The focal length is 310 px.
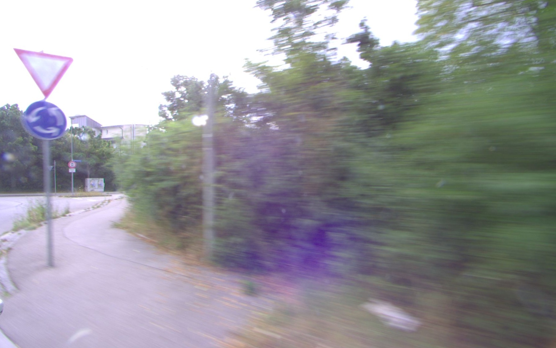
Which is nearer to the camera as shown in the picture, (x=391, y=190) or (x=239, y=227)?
(x=391, y=190)

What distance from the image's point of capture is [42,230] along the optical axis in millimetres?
8260

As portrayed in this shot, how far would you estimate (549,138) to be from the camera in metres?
2.04

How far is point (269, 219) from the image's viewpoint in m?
4.76

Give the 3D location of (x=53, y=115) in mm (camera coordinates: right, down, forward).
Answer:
(-3583, -900, 4843)

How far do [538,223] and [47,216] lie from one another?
1324 centimetres

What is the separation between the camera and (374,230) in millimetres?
3597

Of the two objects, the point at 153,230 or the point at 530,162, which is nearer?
the point at 530,162

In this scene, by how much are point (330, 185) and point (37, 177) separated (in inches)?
1611

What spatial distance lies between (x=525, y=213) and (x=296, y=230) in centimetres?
324

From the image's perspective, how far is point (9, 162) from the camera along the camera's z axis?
33444 millimetres

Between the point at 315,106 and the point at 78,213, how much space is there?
433 inches

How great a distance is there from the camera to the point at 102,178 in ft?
124

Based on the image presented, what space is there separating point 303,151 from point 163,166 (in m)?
3.15

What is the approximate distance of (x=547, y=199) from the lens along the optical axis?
1904 millimetres

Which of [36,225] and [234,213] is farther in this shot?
[36,225]

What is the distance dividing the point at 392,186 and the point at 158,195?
5.37 metres

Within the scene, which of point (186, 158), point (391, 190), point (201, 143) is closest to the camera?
point (391, 190)

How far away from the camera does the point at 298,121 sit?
514cm

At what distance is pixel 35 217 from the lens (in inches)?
398

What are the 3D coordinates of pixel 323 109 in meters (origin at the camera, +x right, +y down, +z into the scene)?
(0.83, -1.12, 5.62)

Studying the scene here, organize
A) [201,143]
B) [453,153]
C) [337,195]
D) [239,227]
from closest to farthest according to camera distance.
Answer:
1. [453,153]
2. [337,195]
3. [239,227]
4. [201,143]

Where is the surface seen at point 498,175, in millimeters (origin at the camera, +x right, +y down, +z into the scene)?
(1671, 10, 2339)
